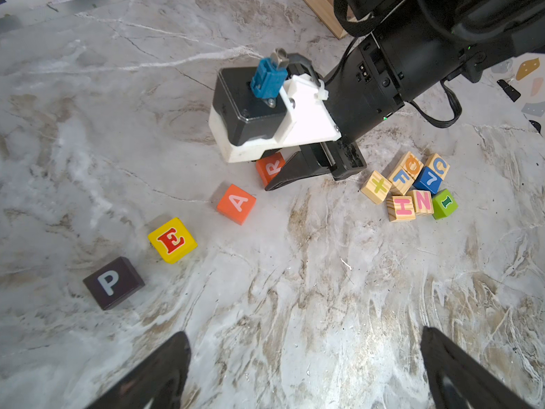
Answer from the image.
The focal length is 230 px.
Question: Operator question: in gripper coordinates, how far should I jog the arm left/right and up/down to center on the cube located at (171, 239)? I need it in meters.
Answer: 0.121m to the left, 0.028m down

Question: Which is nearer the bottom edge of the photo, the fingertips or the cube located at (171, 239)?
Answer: the fingertips

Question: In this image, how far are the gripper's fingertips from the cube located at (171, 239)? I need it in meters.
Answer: 0.167m

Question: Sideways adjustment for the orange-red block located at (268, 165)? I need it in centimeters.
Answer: 4.3cm to the left

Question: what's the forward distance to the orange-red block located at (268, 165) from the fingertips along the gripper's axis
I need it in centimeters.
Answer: 19.0cm

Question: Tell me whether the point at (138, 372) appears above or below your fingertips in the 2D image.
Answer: below

